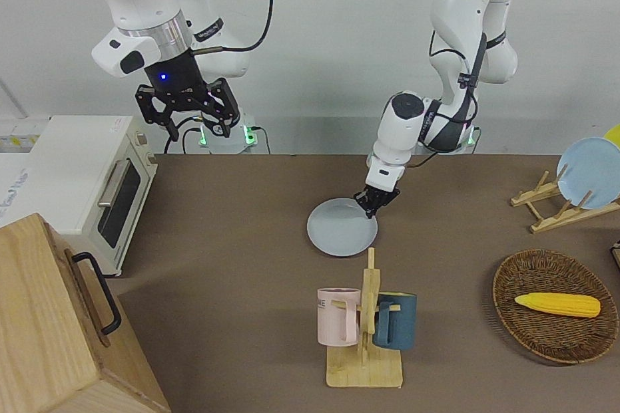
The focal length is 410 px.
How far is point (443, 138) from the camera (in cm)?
89.9
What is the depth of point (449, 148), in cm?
92.3
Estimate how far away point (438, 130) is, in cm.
89.8
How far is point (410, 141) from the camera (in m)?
0.867
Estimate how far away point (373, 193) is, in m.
1.015
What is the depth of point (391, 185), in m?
0.904
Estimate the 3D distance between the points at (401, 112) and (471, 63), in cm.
19.5
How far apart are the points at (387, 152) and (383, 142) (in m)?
0.026
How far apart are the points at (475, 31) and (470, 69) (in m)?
0.073
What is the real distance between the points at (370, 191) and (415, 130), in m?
0.211
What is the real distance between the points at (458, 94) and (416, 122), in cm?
13.5
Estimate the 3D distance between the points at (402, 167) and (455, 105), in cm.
17.5
